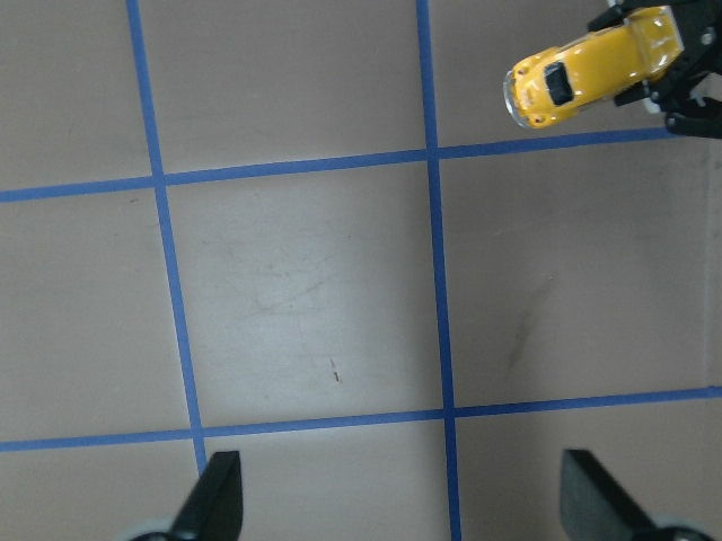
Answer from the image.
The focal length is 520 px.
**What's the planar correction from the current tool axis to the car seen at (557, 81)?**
Right by 10.3 cm and up by 15.5 cm

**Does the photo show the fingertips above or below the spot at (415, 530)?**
Above

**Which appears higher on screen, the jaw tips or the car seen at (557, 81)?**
The car seen at (557, 81)

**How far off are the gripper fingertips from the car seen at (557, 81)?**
Approx. 25.0 cm

